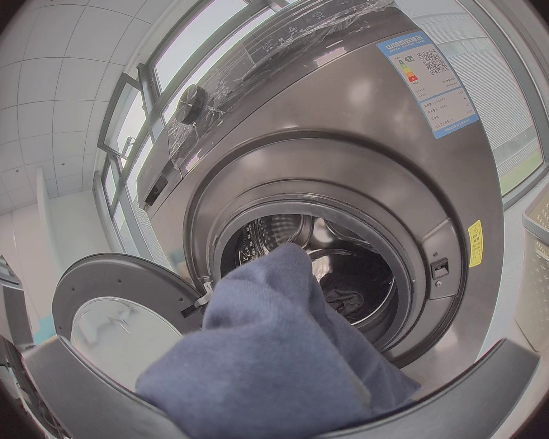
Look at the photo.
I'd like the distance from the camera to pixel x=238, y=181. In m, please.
About 0.210 meters from the camera.
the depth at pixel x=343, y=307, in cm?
Somewhere near 30.8 centimeters.
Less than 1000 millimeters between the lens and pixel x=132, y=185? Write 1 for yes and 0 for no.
0
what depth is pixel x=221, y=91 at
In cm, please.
Somewhere near 16.9 centimeters.
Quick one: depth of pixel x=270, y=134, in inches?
The depth is 6.6 inches.
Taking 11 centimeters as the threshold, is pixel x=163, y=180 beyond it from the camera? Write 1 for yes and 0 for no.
1
